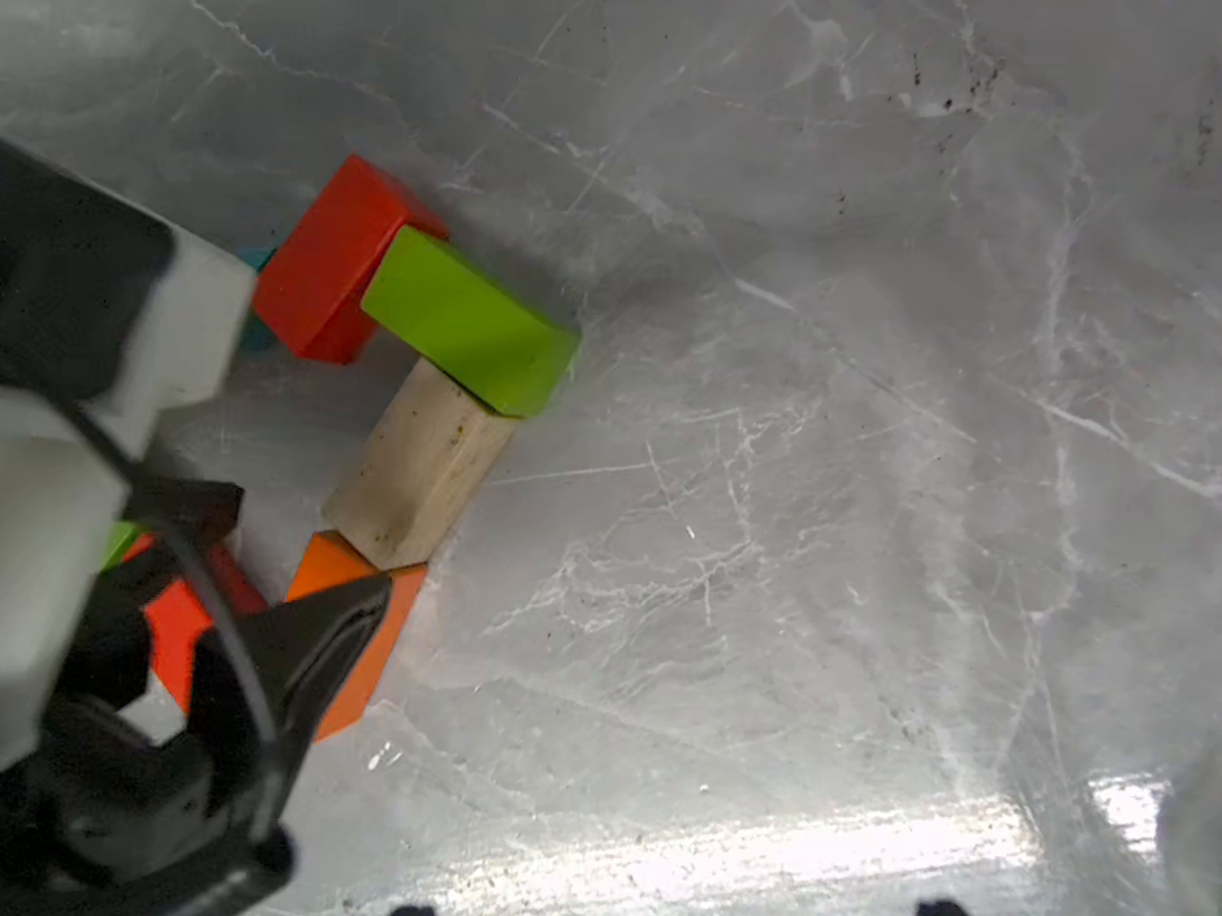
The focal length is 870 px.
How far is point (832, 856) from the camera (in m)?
0.276
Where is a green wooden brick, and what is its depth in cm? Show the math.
Position in the image: (441, 303)
Edges: (437, 366), (496, 283)
Size in pixels = √((496 − 437)² + (366 − 283)²) = 102 px
Actual size ≈ 3.0 cm
Distance = focal length × actual size / size in pixels = 870 × 3.0 / 102 = 25.6 cm
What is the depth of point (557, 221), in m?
0.298
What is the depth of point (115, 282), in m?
0.141
